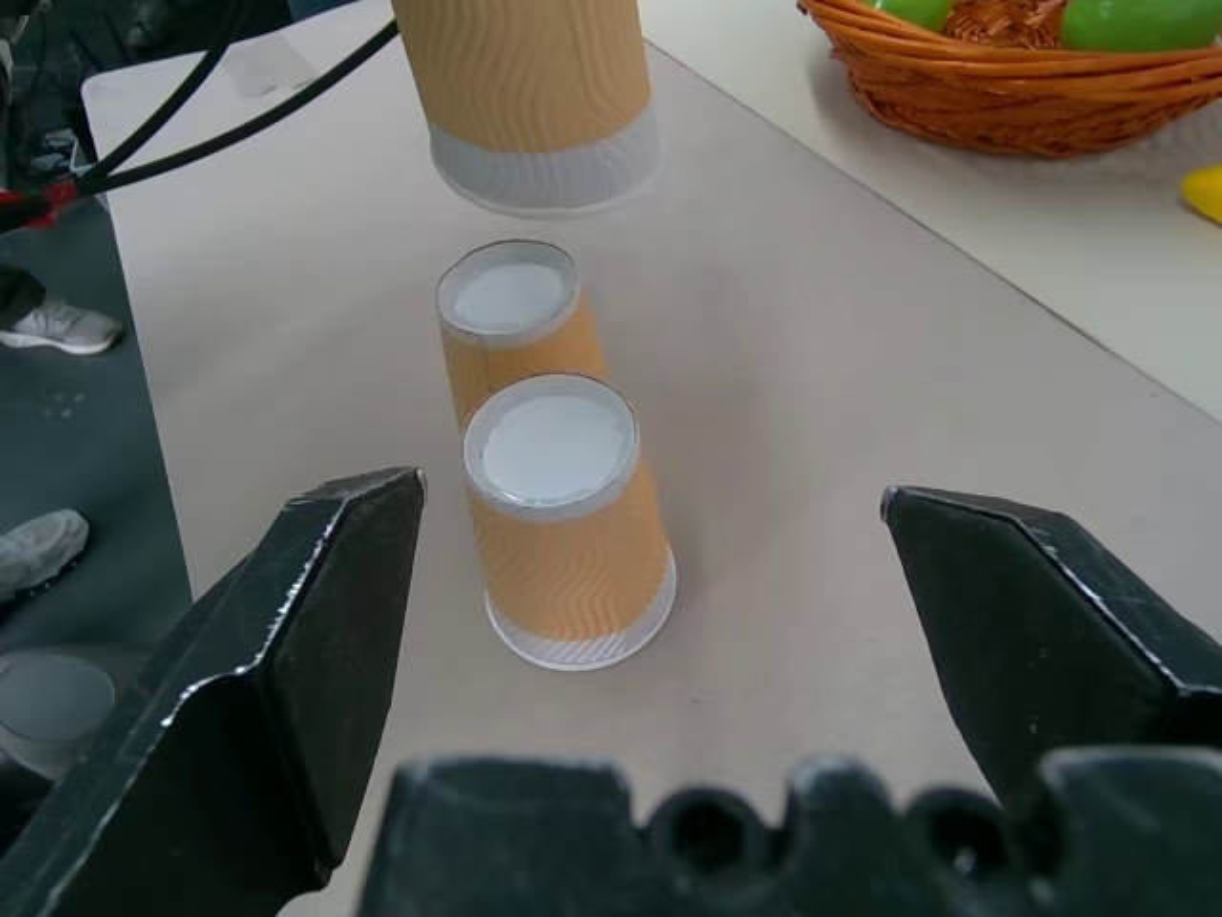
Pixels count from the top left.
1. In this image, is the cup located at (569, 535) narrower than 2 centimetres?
No.
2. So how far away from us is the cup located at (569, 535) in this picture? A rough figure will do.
21 centimetres.
